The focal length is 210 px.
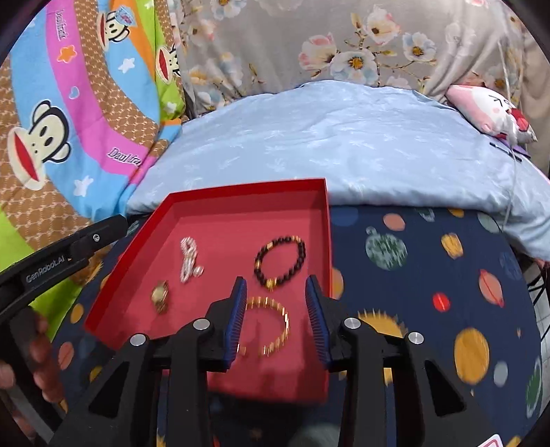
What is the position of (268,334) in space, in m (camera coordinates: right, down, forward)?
(-0.006, 0.097, 0.172)

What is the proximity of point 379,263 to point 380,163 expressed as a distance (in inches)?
7.12

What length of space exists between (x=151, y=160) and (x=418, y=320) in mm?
606

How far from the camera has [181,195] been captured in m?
0.310

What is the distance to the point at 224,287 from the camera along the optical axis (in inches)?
8.67

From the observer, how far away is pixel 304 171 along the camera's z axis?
0.319m

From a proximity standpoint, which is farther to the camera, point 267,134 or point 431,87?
point 431,87

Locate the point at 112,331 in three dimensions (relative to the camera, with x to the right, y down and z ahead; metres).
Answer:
(-0.194, 0.126, 0.177)

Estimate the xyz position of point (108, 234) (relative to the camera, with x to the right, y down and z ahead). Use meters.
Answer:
(-0.124, 0.007, 0.126)

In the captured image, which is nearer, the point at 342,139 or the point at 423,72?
the point at 342,139

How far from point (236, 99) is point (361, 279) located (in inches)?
40.88

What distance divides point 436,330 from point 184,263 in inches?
11.09

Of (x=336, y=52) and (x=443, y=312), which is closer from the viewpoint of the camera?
(x=443, y=312)

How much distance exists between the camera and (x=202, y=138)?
56.2 centimetres

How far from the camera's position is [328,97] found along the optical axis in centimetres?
75.1

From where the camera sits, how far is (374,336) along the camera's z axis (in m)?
0.068

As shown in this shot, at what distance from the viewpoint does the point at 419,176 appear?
0.269m

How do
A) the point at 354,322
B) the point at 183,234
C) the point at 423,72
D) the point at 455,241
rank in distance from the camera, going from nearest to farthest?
the point at 354,322 → the point at 455,241 → the point at 183,234 → the point at 423,72

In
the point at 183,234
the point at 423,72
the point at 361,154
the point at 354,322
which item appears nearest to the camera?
the point at 354,322

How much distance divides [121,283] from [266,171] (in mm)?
267

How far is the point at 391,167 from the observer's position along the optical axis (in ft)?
0.968

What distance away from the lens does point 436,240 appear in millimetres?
214

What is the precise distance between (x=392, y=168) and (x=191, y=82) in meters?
0.984
